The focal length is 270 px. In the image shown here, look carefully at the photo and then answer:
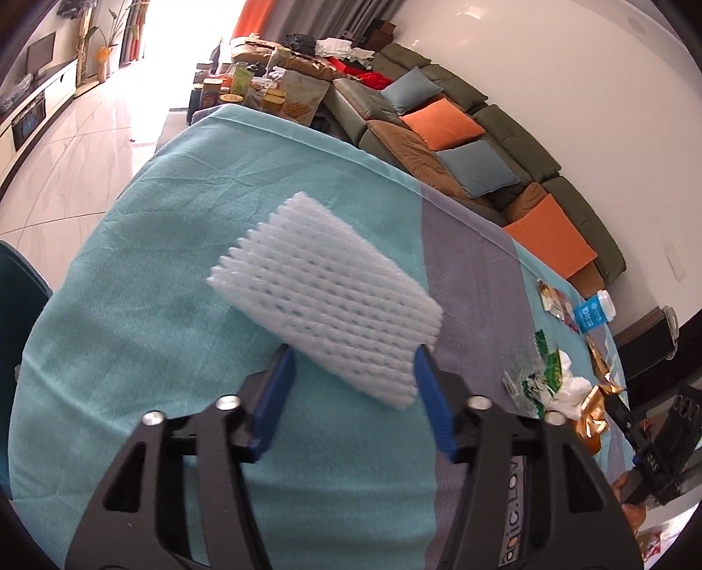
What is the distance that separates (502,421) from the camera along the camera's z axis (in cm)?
6.3

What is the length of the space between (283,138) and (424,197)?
14.0 cm

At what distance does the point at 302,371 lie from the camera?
0.372 feet

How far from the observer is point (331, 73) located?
160.0 centimetres

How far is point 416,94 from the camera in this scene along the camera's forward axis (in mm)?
1536

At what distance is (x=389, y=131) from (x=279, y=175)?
1.35 m

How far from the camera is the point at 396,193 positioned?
224 mm

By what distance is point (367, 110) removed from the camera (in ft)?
4.59

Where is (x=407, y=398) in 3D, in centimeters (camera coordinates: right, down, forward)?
(2.6, 5.8, 12.2)

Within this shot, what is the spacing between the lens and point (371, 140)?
4.490 ft

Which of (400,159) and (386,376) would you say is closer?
(386,376)

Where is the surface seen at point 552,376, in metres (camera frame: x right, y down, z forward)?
(0.162, 0.078, 0.166)

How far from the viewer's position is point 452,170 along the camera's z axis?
1.32m

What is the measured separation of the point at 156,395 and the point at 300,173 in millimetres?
166

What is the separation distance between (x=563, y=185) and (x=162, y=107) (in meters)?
2.62

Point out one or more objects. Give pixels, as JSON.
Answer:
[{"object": "teal bin", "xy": [18, 316]}, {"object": "white foam net", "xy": [325, 298]}]

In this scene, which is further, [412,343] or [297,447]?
[412,343]

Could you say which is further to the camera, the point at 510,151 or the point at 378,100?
the point at 378,100
